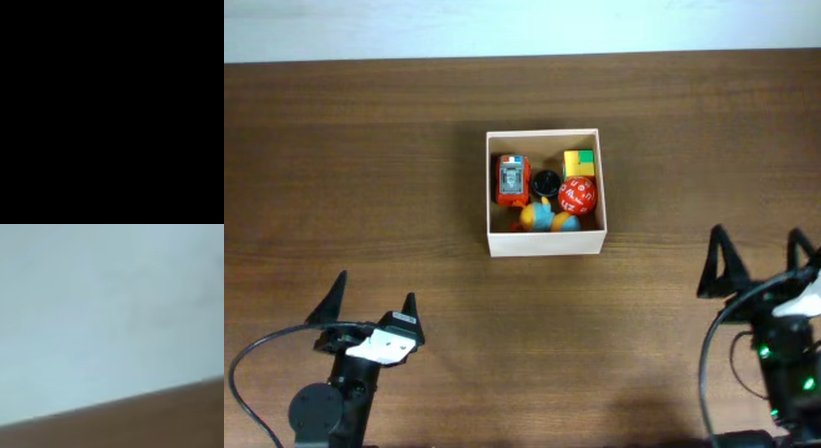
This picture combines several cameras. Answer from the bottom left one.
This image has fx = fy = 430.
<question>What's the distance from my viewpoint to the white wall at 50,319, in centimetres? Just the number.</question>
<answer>63.6</answer>
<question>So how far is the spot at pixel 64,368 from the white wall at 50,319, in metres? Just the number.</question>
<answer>0.086</answer>
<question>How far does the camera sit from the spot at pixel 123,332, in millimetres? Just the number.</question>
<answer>647</answer>
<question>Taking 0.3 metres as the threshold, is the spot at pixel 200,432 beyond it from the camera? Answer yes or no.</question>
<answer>yes</answer>
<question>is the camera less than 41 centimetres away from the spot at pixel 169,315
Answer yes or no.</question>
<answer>no</answer>
